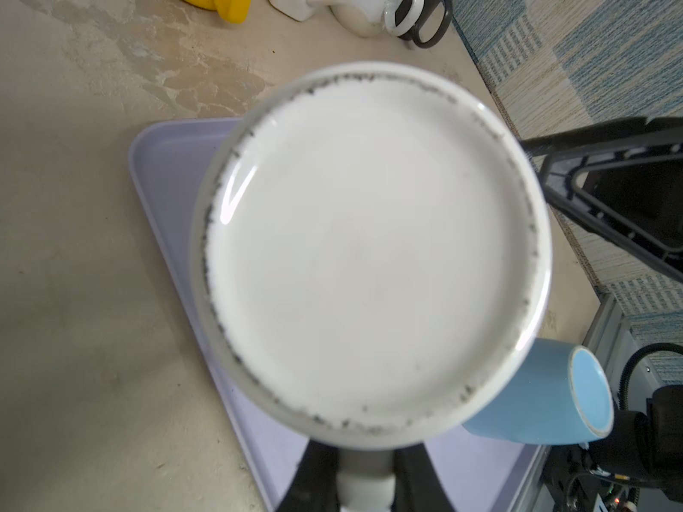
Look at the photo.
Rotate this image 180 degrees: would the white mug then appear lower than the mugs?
No.

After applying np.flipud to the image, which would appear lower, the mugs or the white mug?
The mugs.

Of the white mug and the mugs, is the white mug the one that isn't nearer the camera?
No.

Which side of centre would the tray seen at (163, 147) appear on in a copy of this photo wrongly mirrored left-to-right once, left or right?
Right.

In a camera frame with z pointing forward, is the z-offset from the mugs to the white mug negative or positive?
Negative.

